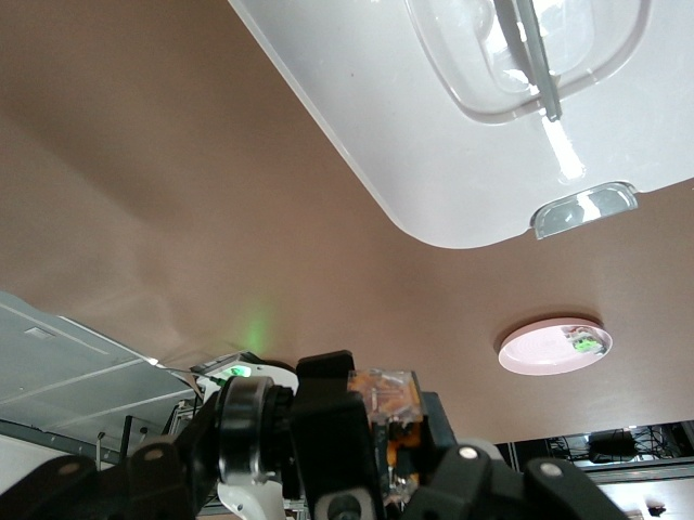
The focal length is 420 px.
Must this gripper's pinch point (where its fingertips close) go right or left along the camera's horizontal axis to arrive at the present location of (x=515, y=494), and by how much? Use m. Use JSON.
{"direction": "right", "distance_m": 0.051}

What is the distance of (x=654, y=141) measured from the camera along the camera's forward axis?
23.7 cm

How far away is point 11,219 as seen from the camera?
0.52 metres

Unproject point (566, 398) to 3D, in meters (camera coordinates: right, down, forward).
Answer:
(0.464, 0.287, 0.896)

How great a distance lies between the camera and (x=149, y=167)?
0.45 metres

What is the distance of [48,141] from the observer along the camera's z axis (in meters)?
0.43

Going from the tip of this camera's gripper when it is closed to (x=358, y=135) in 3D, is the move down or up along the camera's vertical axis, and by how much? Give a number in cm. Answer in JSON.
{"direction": "up", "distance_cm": 13.6}

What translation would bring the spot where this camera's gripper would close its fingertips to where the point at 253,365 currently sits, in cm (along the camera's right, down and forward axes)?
(-17.2, 12.8, 62.4)

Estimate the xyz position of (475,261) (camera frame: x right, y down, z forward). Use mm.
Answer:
(165, -4, 555)

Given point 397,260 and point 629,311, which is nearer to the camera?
point 397,260

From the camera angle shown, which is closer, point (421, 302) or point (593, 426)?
point (421, 302)

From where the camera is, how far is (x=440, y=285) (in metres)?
0.60

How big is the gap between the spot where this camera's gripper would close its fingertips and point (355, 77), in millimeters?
166

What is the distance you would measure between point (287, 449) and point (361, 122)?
173 millimetres

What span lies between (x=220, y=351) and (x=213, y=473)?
0.68 m

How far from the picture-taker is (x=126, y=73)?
371 mm

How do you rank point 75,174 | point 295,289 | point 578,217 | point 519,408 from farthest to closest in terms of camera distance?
point 519,408 > point 295,289 > point 75,174 > point 578,217

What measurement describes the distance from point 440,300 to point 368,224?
193mm

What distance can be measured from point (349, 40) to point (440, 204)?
0.389ft

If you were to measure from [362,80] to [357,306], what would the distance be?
0.46 m

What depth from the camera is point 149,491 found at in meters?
0.09

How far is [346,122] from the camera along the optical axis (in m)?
0.23

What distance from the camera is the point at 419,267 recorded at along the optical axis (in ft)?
1.86

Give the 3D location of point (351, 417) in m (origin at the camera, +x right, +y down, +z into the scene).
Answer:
(0.000, 0.045, 0.122)

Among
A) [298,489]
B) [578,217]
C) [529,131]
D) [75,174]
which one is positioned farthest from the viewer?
[75,174]

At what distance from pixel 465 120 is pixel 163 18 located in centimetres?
26.7
